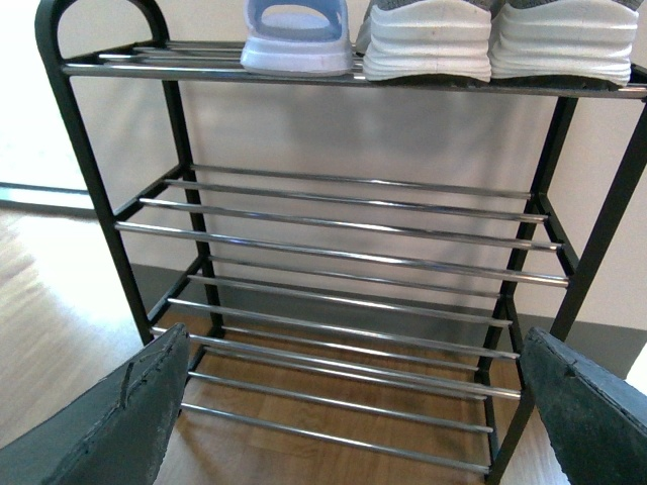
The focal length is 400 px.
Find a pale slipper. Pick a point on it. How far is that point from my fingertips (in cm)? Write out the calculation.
Where the fingertips would meet: pixel (355, 337), depth ≈ 10.0 cm
Pale slipper: pixel (295, 34), depth ≈ 31.9 cm
Forward = object depth - fingertip depth = 31.9 - 10.0 = 21.9 cm
Right of the fingertips ≈ -3.0 cm
Down from the fingertips ≈ -19.2 cm
Distance = sqrt(forward^2 + right^2 + down^2) = sqrt(21.9^2 + (-3.0)^2 + (-19.2)^2) = 29.3 cm
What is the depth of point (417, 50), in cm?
27.0
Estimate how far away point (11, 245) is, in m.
1.18
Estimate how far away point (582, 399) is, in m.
0.08
